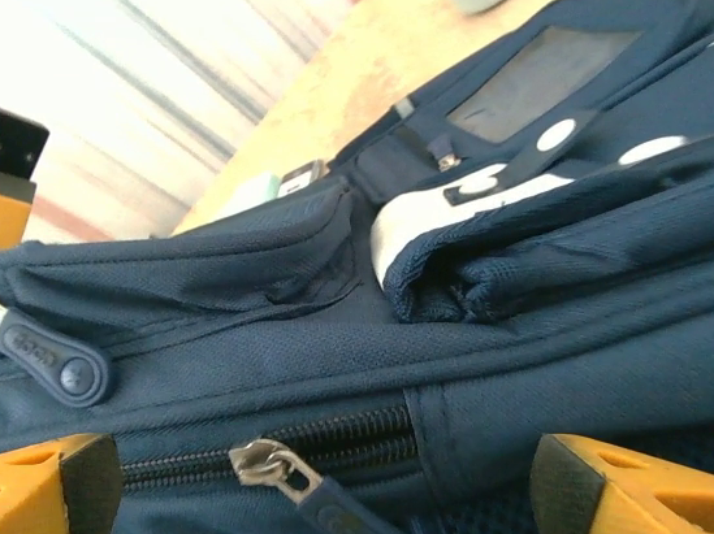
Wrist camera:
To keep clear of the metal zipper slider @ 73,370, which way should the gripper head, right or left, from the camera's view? Right.
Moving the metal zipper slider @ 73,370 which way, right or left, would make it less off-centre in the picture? Right.
